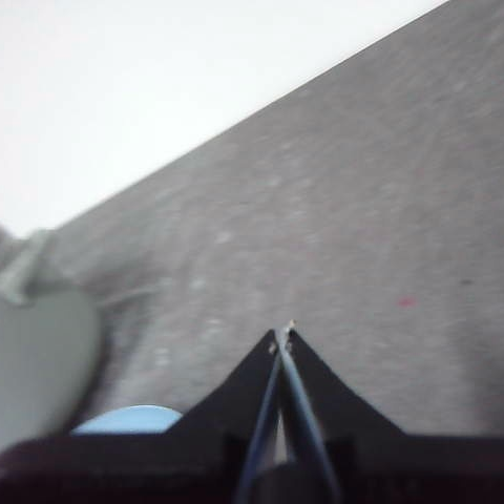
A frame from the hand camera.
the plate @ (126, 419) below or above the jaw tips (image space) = below
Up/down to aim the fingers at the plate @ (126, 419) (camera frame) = down
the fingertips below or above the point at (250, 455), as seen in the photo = above
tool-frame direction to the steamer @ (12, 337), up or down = down
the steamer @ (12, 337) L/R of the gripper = left
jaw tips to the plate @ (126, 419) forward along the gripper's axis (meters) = 0.140
